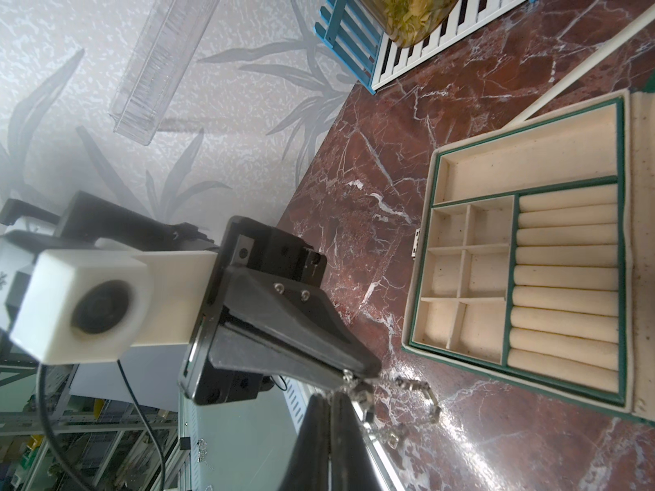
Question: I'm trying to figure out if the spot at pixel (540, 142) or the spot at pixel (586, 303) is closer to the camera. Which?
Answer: The spot at pixel (586, 303)

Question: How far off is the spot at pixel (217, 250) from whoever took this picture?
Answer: 209 mm

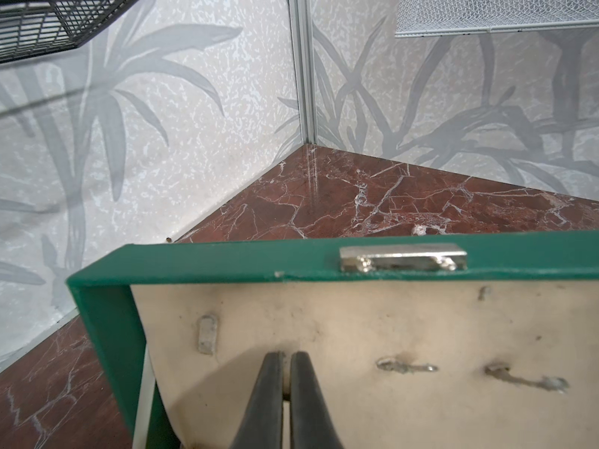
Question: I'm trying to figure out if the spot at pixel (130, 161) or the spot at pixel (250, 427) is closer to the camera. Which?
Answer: The spot at pixel (250, 427)

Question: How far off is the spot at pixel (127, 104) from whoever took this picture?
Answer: 348 mm

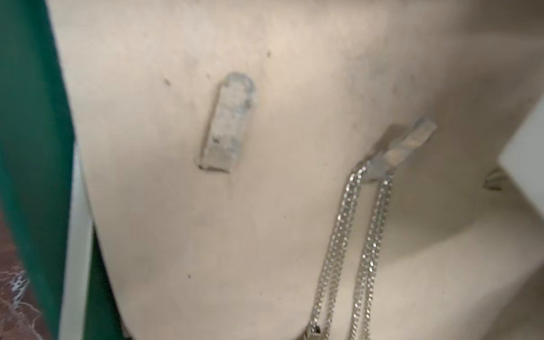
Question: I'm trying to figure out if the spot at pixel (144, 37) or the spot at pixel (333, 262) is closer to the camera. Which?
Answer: The spot at pixel (144, 37)

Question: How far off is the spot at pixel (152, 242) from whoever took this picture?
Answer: 95 mm

